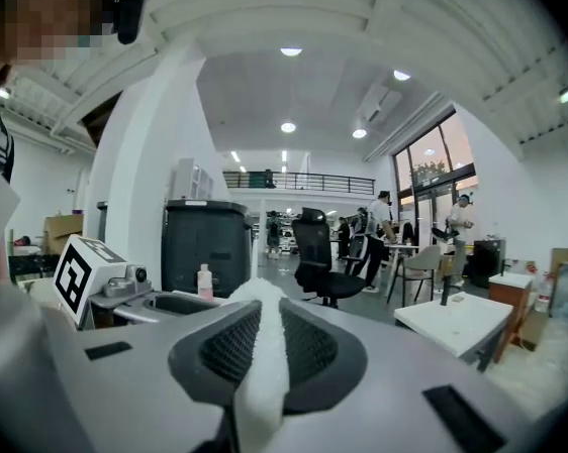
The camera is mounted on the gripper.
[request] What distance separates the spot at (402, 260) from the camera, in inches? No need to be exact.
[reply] Its depth is about 59 in.
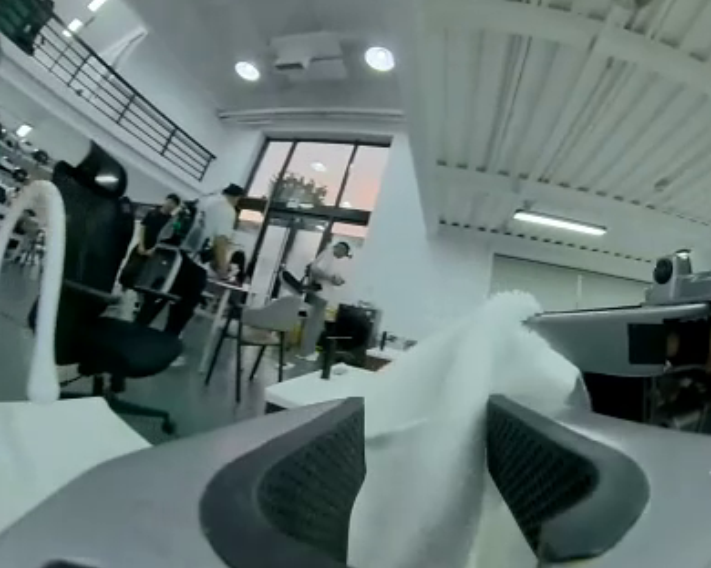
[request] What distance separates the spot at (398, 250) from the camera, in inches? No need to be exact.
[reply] Its depth is about 191 in.
